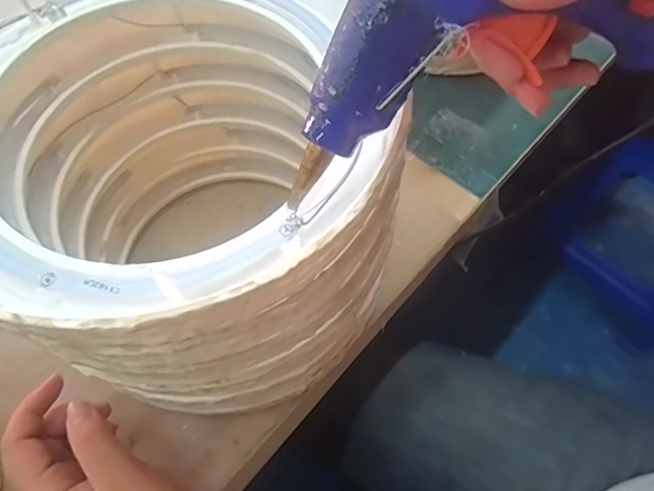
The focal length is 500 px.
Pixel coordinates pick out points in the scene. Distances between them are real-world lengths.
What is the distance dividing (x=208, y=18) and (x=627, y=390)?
3.485 ft

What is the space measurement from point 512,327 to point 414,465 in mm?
767

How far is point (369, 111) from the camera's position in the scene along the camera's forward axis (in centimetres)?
16.2

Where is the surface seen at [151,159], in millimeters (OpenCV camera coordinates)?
(-124, -60, 360)

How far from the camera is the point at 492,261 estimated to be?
1101 millimetres

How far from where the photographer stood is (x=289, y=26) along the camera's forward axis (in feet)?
0.828

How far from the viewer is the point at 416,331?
1109mm

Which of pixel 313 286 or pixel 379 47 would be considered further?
pixel 313 286

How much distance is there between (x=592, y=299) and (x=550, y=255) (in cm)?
13.4

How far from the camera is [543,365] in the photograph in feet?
3.613

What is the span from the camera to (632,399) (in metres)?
0.979

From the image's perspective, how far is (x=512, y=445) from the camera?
405 mm

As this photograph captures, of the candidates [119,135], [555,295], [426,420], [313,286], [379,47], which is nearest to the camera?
[379,47]

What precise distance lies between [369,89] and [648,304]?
1.057 meters

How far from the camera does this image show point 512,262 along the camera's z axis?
1.094 meters

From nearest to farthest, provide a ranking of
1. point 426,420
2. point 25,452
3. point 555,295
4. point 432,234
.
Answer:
point 25,452
point 432,234
point 426,420
point 555,295

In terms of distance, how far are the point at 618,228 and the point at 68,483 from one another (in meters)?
1.289

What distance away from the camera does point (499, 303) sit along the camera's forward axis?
1.112 metres

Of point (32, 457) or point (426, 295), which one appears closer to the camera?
point (32, 457)

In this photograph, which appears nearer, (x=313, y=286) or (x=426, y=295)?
(x=313, y=286)

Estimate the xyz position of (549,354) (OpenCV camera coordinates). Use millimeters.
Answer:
(501, 246, 1097)

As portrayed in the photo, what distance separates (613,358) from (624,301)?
123 mm

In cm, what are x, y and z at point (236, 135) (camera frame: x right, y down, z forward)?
(-6.6, -8.1, 37.2)
